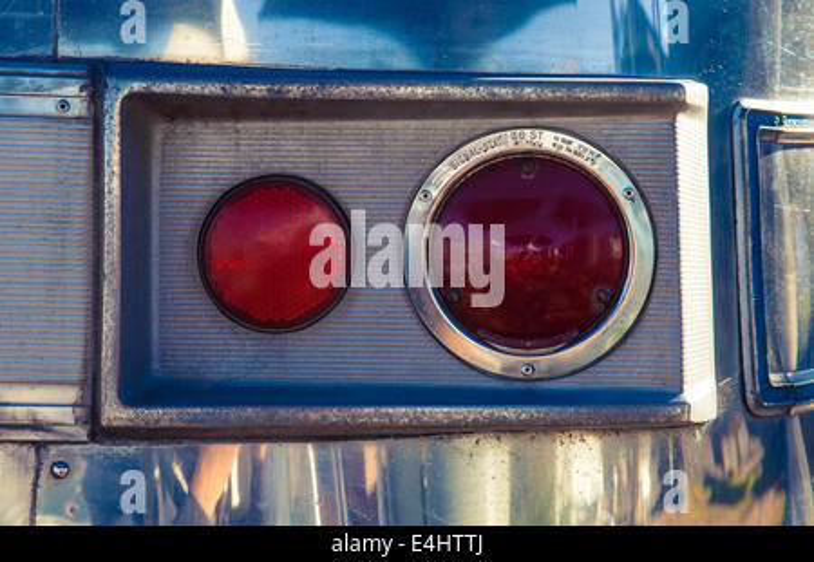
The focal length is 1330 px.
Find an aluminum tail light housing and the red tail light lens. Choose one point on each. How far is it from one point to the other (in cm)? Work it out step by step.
Aluminum tail light housing: pixel (382, 183), depth ≈ 72.3 cm
Red tail light lens: pixel (539, 252), depth ≈ 69.9 cm
Difference across the image ≈ 9.1 cm
Depth difference = 72.3 − 69.9 = 2.4 cm
Distance = √(difference across the image² + depth difference²) = √(9.1² + 2.4²) = 9.4 cm
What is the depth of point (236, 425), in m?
0.700
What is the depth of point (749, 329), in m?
0.732
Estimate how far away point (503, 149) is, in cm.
71.3
